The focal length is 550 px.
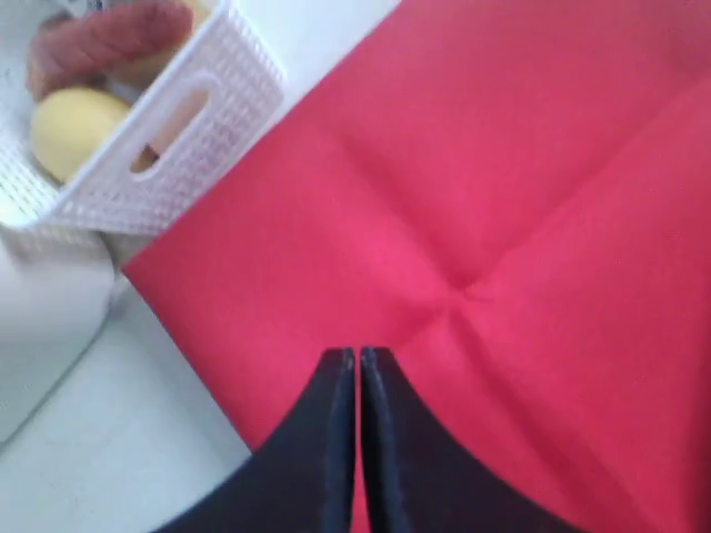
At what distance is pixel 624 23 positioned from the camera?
25.4 centimetres

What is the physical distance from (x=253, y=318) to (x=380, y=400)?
7.92 inches

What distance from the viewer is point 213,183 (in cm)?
31.1

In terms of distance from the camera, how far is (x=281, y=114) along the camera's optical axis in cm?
30.7

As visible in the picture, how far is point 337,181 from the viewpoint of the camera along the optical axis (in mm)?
286

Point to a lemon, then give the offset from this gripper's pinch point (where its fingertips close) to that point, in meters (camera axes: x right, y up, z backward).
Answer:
(72, 127), offset (-0.142, 0.089, -0.156)

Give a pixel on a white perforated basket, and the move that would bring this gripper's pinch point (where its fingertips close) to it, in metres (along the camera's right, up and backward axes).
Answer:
(168,133), offset (-0.090, 0.084, -0.144)

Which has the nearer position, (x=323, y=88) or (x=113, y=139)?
(x=113, y=139)

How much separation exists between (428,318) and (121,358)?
170mm

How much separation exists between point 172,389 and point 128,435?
35 millimetres

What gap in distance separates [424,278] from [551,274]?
5.7 centimetres

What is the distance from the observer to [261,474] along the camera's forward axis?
0.070m

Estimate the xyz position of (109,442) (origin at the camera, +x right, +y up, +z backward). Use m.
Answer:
(-0.130, -0.107, -0.295)

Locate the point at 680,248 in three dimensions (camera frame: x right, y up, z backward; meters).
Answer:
(0.139, -0.003, -0.235)

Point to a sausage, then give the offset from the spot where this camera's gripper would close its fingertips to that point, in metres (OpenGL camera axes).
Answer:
(112, 33), offset (-0.121, 0.135, -0.154)

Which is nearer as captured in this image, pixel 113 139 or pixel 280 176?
pixel 113 139

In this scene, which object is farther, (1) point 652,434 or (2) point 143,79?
(2) point 143,79

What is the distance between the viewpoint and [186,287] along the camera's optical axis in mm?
297

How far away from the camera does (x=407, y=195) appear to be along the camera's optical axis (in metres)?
0.272

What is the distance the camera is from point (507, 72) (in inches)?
10.44
